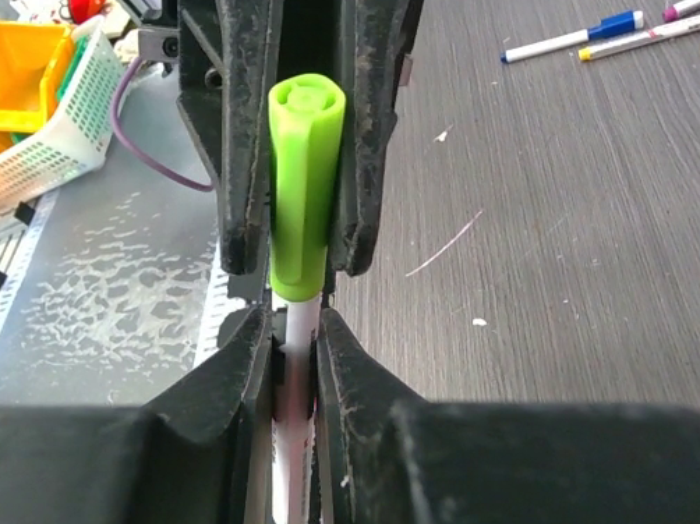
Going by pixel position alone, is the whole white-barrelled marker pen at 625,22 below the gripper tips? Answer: No
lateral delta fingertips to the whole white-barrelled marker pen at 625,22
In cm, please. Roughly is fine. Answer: 26 to the right
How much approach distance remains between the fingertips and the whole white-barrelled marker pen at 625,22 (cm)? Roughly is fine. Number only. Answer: 35
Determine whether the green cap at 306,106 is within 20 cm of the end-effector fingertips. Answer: Yes
